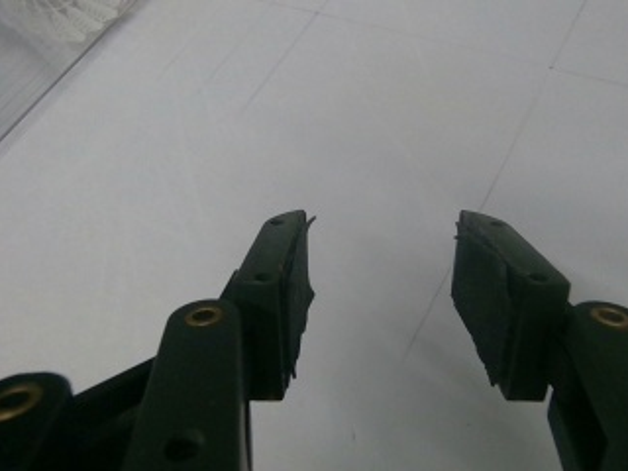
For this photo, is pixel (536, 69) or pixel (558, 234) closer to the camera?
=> pixel (558, 234)
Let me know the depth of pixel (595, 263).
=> 13.4 centimeters
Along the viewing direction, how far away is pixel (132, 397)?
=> 6.9 centimeters
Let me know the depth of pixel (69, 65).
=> 25.8 centimeters
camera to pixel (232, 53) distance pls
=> 22.7 centimeters
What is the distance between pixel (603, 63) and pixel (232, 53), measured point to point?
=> 17.5 centimeters
